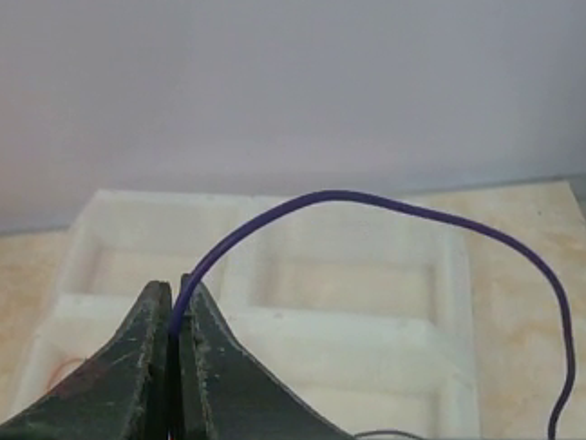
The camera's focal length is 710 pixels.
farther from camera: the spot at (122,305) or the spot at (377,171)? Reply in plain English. It would be the spot at (377,171).
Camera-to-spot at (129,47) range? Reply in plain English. Estimated at 56.1 cm.
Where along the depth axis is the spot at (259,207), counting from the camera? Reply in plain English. I'd estimate 60.7 cm.
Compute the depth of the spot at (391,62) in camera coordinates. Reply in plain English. About 60.1 cm.
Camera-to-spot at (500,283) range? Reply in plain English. 64.0 cm, roughly.
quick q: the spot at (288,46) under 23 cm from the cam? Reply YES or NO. NO
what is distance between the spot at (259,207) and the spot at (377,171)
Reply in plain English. I'd say 14.6 cm.
